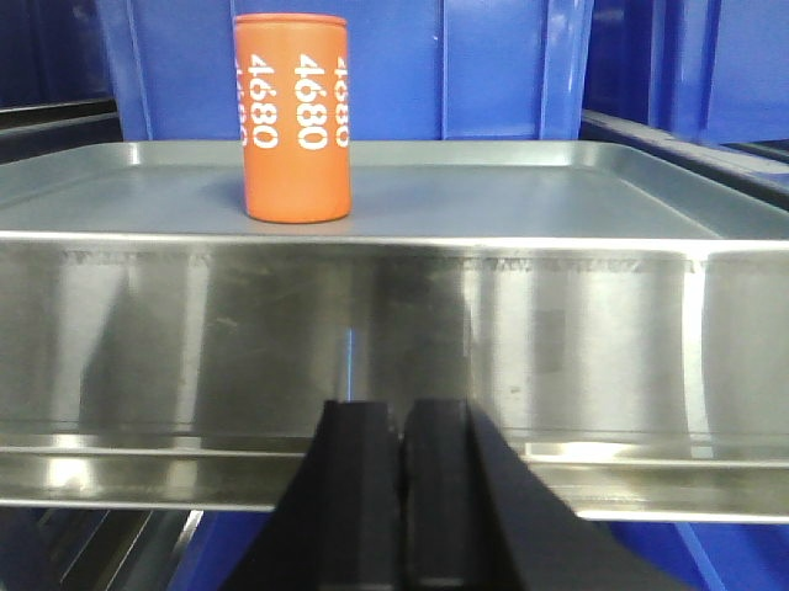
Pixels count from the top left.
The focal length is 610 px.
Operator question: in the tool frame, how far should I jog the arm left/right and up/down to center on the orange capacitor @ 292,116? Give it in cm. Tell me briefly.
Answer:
Move 3.9 cm to the left and 4.3 cm up.
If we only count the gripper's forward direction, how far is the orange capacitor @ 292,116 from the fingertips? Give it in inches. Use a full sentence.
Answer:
The approach-axis offset between the TCP and the orange capacitor @ 292,116 is 5.8 in.
